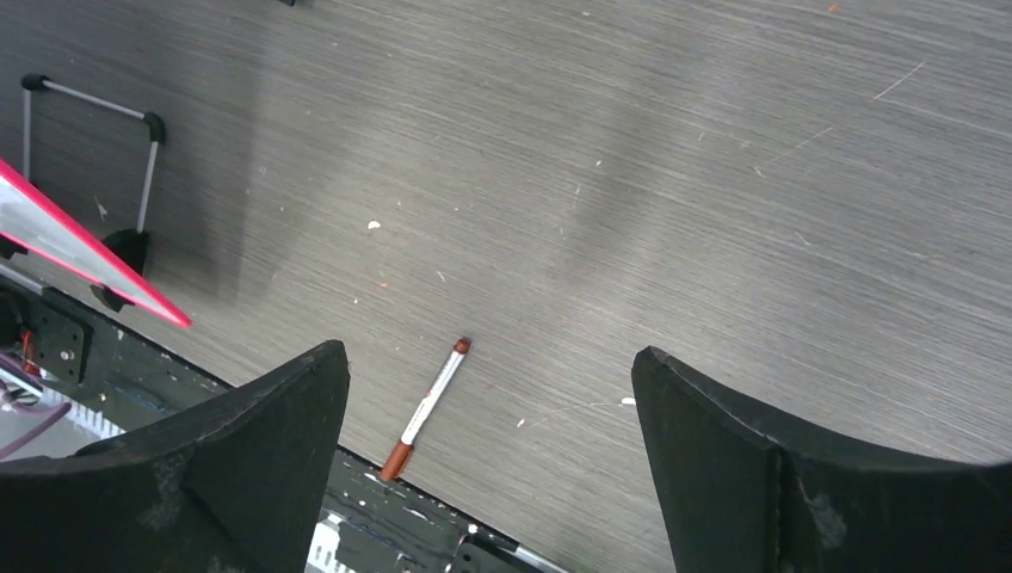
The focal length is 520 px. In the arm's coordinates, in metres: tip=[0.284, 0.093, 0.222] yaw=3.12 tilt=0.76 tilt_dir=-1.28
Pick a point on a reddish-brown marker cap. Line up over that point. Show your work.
Reddish-brown marker cap: at (395, 464)
Going straight down, the gripper lands at: (581, 272)
Gap right in the picture ~ -0.146 m
Gap up in the picture ~ -0.163 m
Picture right, in the arm's axes = (cos(yaw), sin(yaw)) = (cos(3.12), sin(3.12)) = (-1.000, 0.022)
Picture up, in the arm's axes = (-sin(yaw), cos(yaw)) = (-0.022, -1.000)
Move = gap right * picture right + gap up * picture up = -0.146 * (-1.000, 0.022) + (-0.163) * (-0.022, -1.000) = (0.150, 0.160) m
Goal = tip + move = (0.284, 0.093) + (0.150, 0.160) = (0.434, 0.253) m
Distance to move = sqrt(0.150**2 + 0.160**2) = 0.219 m
Already lined up (within 0.02 m)? 0.219 >= 0.02, so no
